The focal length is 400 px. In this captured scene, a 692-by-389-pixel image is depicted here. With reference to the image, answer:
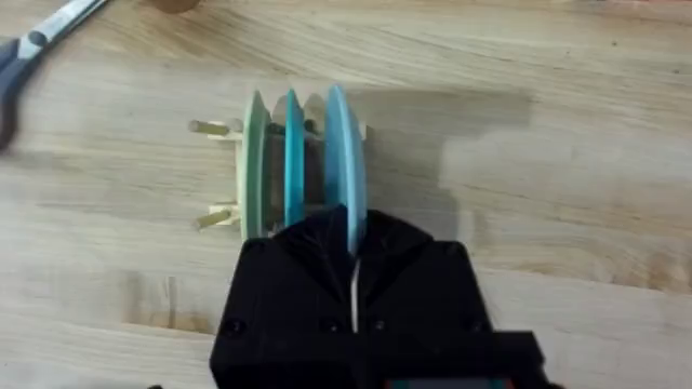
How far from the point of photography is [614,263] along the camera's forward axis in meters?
0.325

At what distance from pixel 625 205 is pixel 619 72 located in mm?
107

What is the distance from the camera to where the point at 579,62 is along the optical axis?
316 mm

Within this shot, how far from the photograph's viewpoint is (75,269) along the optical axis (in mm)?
340

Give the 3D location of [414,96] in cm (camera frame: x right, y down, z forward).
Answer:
(5.2, -7.5, 32.2)

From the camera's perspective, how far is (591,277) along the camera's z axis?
0.326 meters

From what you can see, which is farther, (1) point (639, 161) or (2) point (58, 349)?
(2) point (58, 349)

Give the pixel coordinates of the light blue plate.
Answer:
(345, 151)

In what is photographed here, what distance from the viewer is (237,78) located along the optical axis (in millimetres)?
326

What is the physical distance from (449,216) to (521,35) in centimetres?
15.7

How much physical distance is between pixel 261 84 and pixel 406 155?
13.3 centimetres

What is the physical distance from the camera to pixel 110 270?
0.339 meters

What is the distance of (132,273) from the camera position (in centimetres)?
33.8

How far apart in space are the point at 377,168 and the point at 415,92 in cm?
6.9

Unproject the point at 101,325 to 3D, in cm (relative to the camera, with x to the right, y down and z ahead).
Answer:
(-21.6, 11.9, 34.2)

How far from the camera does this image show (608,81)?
0.317m
